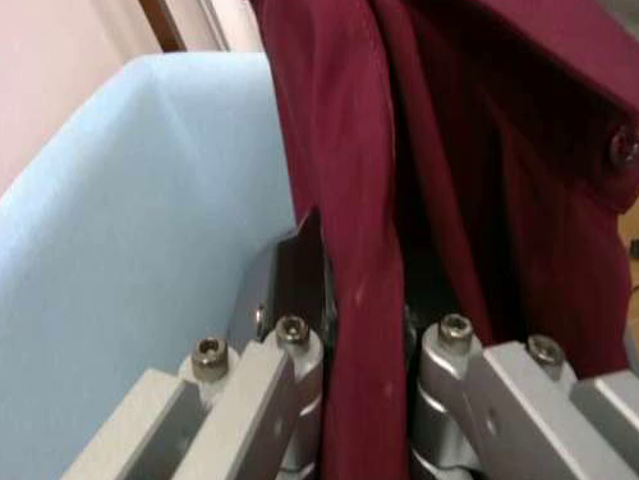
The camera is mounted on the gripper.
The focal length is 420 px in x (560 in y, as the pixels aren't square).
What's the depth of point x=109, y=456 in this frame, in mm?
About 68mm from the camera.
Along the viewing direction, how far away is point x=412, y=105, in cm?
12.0cm from the camera.
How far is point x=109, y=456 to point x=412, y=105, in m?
They're about 0.099m apart.
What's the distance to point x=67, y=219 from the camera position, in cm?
That's 54.4cm.
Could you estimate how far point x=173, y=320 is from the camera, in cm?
Looks like 67.7cm.
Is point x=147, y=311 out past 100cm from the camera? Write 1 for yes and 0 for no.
0
